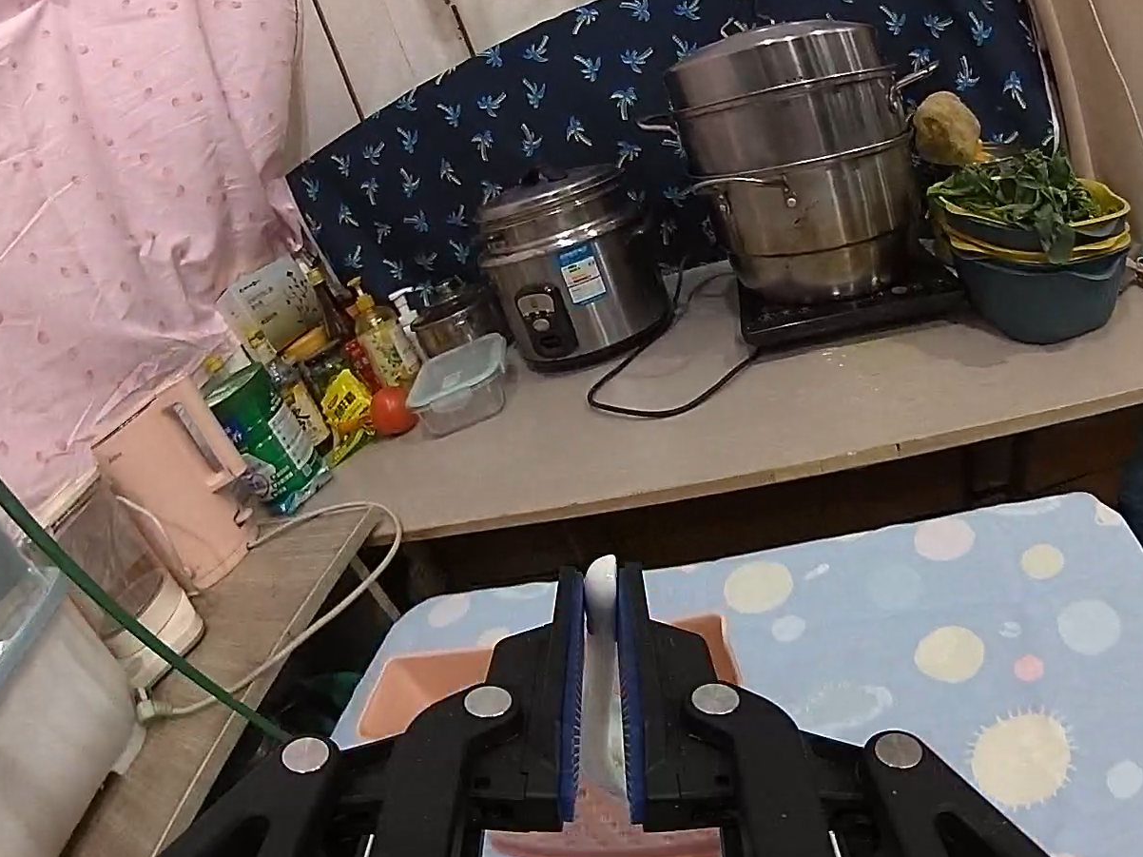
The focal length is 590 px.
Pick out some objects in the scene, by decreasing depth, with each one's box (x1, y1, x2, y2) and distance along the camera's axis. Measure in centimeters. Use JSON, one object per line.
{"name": "red tomato", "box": [370, 386, 417, 437], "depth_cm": 87.0}
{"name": "clear plastic container", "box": [407, 333, 506, 437], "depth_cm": 77.5}
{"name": "green can", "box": [203, 365, 331, 515], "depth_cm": 77.0}
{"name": "silver rice cooker", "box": [478, 166, 668, 371], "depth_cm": 75.1}
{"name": "black induction cooker", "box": [738, 251, 966, 350], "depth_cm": 59.5}
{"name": "pink electric kettle", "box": [91, 378, 258, 590], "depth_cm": 58.8}
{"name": "green leafy vegetable", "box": [928, 150, 1100, 263], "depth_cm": 40.0}

